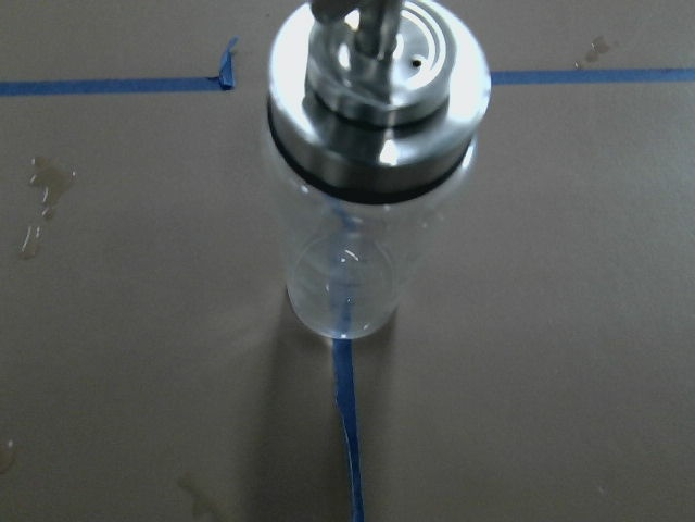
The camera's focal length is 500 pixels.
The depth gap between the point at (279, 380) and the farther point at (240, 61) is 0.06 meters.
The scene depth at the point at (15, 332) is 0.25 meters.
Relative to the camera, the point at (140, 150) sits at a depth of 0.29 meters.
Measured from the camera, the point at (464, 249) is 0.28 meters away.
